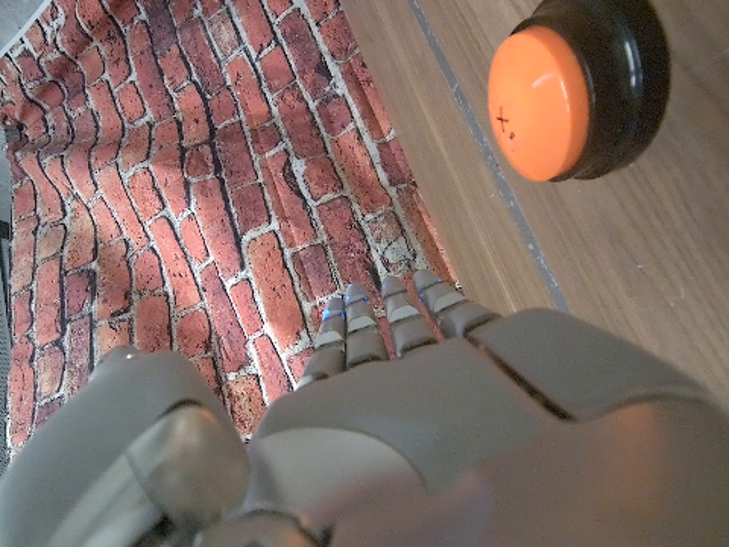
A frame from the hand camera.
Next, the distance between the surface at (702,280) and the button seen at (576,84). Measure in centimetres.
around 10.2 cm
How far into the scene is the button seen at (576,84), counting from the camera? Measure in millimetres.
around 165 mm
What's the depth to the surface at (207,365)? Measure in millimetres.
around 558 mm
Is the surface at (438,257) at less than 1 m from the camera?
yes
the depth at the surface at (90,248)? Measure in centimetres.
around 64.0 cm
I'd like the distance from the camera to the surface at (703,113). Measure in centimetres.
around 15.5 cm
